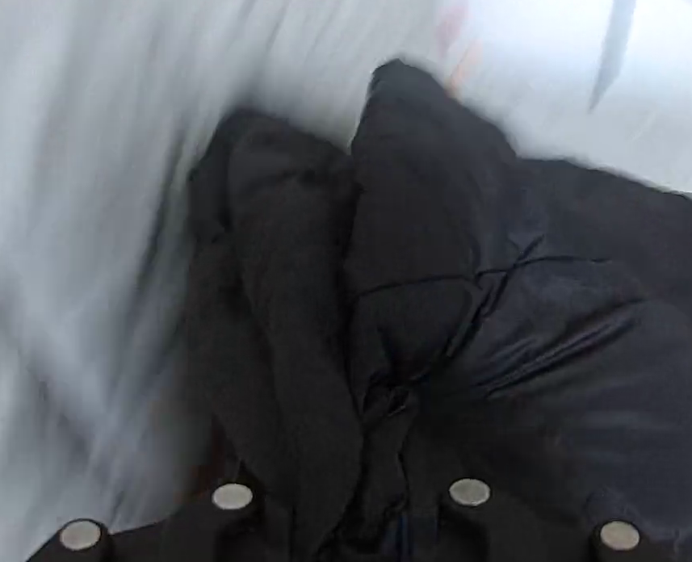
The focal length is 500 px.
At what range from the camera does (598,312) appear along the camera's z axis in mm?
141

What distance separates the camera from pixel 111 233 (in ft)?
0.608

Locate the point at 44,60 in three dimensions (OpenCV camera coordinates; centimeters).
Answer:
(-10.6, -7.7, 13.9)

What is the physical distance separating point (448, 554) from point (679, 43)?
2.201 meters

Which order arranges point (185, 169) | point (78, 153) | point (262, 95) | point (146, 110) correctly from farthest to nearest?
point (262, 95) > point (185, 169) > point (146, 110) > point (78, 153)

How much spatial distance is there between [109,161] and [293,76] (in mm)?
195

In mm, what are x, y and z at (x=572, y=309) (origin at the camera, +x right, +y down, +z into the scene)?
(69, 9, 140)

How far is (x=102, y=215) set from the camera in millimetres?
179

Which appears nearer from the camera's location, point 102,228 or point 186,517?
point 186,517

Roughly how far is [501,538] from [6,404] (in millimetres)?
156

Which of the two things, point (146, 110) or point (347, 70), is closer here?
point (146, 110)

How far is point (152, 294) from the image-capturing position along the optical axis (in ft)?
0.702

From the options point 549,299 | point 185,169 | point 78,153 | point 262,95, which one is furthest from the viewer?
point 262,95

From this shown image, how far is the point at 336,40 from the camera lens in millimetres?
411

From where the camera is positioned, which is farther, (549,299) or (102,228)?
(102,228)

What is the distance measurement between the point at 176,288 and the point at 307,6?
0.251 m

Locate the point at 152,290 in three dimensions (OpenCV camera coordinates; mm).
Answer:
(-88, 4, 214)

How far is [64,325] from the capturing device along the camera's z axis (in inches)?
6.42

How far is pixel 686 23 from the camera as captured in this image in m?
1.449

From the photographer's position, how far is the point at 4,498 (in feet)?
0.431

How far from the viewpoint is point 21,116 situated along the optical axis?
13.4cm

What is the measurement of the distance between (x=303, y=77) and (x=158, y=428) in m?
0.267

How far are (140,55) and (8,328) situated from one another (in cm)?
12.5
